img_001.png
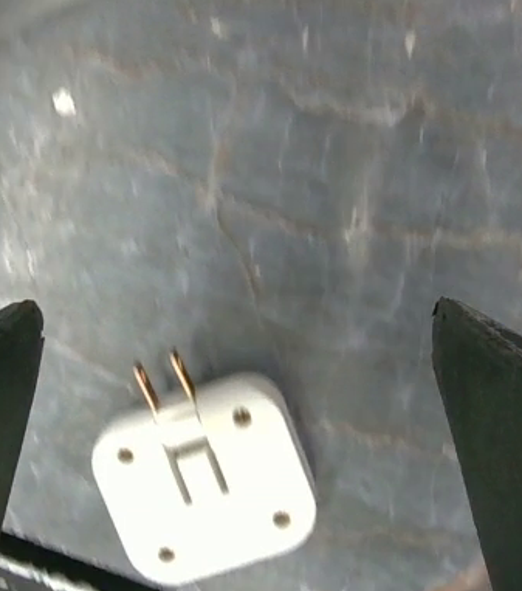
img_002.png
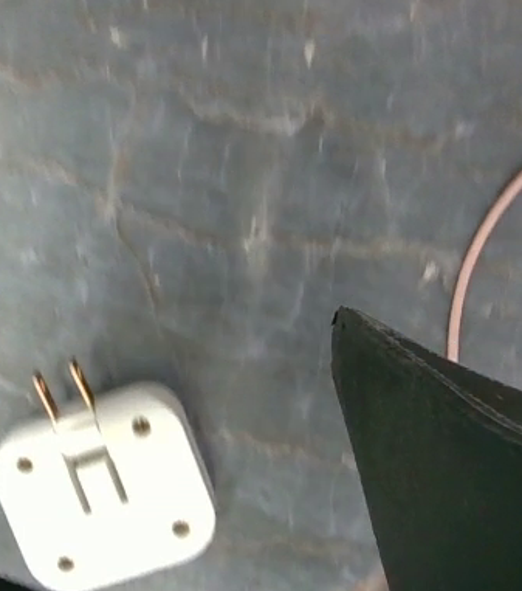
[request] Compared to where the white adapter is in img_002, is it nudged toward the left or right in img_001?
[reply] Right
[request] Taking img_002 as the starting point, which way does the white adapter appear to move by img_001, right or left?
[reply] Right
